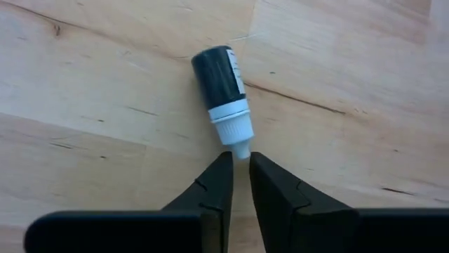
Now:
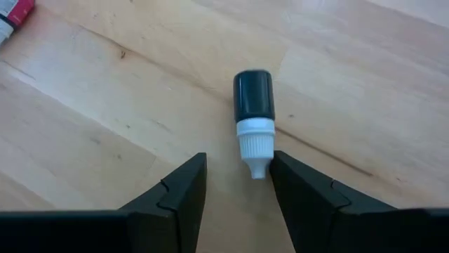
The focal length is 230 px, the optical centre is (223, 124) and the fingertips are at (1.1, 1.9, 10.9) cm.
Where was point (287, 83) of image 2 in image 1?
[262, 39]
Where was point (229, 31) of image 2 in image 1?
out of view
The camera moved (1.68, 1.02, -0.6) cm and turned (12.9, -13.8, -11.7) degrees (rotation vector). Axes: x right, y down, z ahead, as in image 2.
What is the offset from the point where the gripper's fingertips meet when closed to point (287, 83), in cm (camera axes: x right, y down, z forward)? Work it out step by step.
Match in image 1: (262, 39)
Lens distortion: small
With the camera's turn undone = (262, 39) rotated by (-12.9, 13.8, 11.7) degrees = (331, 105)
Disparity in x = 331 − 287 = 44 px
Pixels from centre = 331 − 223 = 108 px
Depth = (focal length × move right − pixels from centre × move ahead) ÷ disparity = (230 × 1.68 − 108 × (-0.6)) ÷ 44 = (386.4 − (-64.8)) ÷ 44 = 451.2 ÷ 44 = 10.3 cm
Right of the camera = (x − centre x) × depth ÷ focal length = (287 − 223) × 10.3 ÷ 230 = 2.9 cm
Down from the camera = (y − centre y) × depth ÷ focal length = (83 − 124) × 10.3 ÷ 230 = -1.8 cm
From the fingertips = (right, down, depth) − fingertips = (2.9, -1.8, 10.3) − (1.1, 1.9, 10.9) = (1.8, -3.7, -0.6) cm
Between the fingers? no
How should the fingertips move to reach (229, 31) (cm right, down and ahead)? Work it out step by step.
Match in image 1: out of view, so can't triangulate
Depth ≈ 10.9 cm
Right of the camera = (x − centre x) × depth ÷ focal length = (229 − 223) × 10.9 ÷ 230 = 0.3 cm
Down from the camera = (y − centre y) × depth ÷ focal length = (31 − 124) × 10.9 ÷ 230 = -4.4 cm
From the fingertips = (right, down, depth) − fingertips = (0.3, -4.4, 10.9) − (1.1, 1.9, 10.9) = (-0.8, -6.3, 0.0) cm
Between the fingers? no
